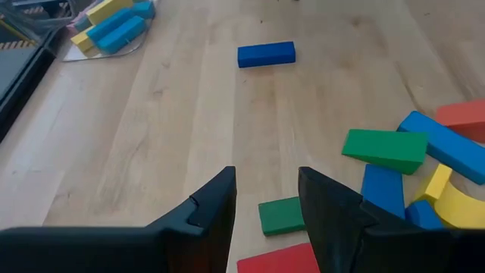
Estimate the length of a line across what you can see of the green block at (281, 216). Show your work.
True size ≈ 2.6 cm
Opposite edges: (278, 200), (284, 233)
Size in the image = √((284 - 278)² + (233 - 200)²) = 34 px
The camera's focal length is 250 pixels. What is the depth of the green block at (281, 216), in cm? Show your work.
Distance = focal length · true size / size in the image = 250 · 2.6 / 34 = 19.1 cm
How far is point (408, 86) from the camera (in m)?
0.261
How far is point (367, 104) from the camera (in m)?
0.256
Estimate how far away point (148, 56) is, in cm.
35.6
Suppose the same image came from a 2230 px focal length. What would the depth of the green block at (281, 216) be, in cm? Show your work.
Distance = focal length · true size / size in the image = 2230 · 2.6 / 34 = 170.5 cm
